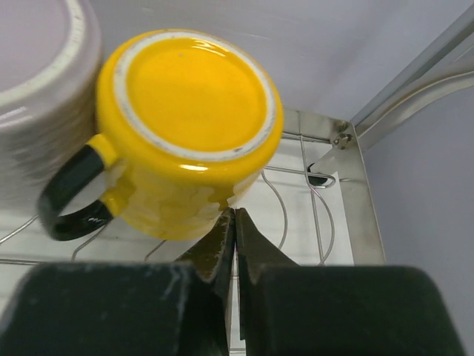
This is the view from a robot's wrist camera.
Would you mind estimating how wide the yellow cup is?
0.064 metres
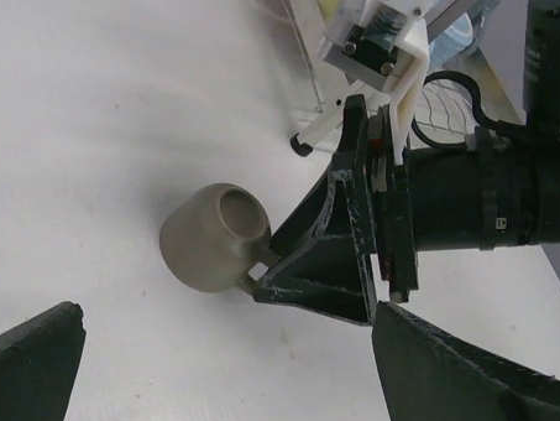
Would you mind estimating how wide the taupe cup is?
0.073 metres
